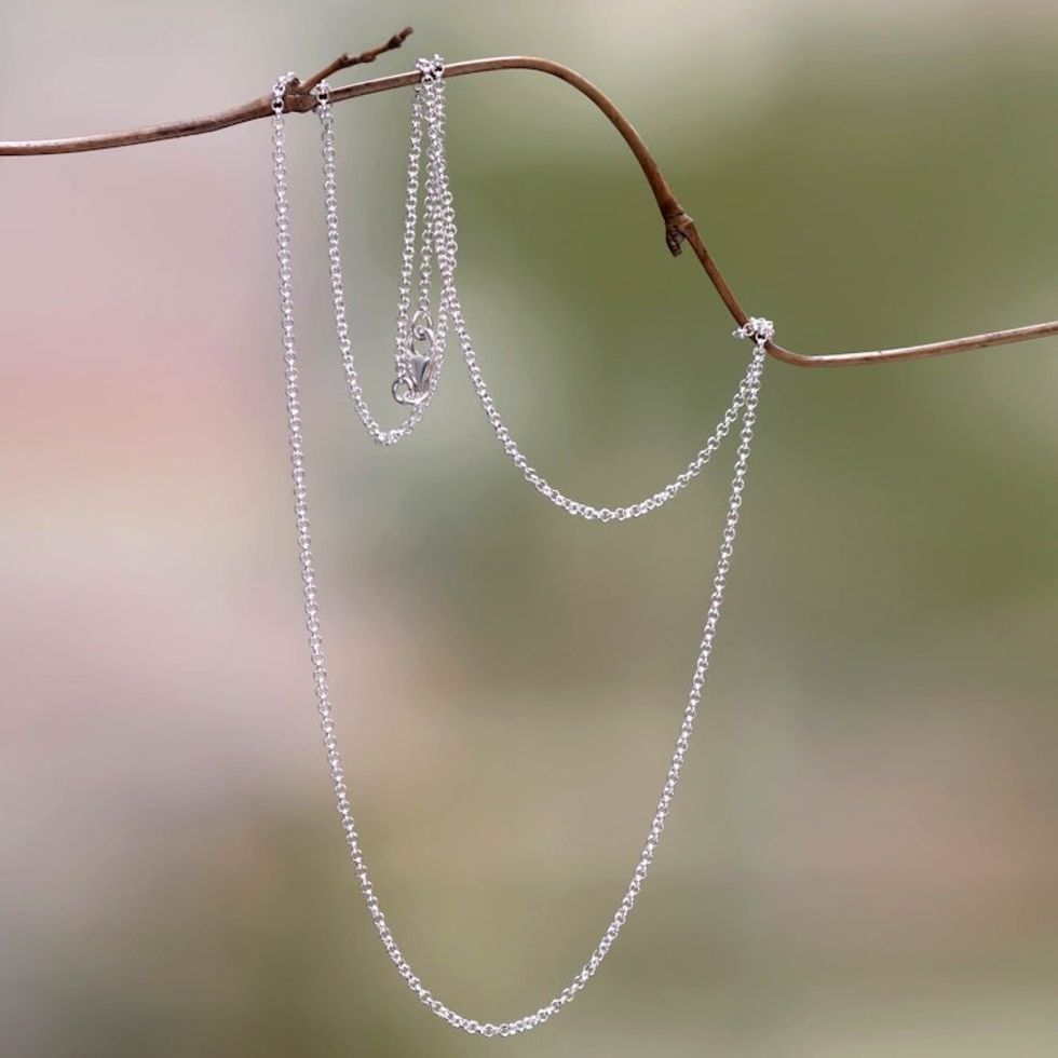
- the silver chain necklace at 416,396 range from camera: 0.250 m
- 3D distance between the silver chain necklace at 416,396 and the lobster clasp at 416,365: 0.004 m
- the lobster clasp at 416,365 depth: 0.250 m
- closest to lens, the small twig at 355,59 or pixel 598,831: The small twig at 355,59
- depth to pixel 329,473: 0.307 m
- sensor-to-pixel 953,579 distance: 0.315 m
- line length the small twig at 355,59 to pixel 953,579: 0.135 m
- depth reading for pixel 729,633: 0.314 m
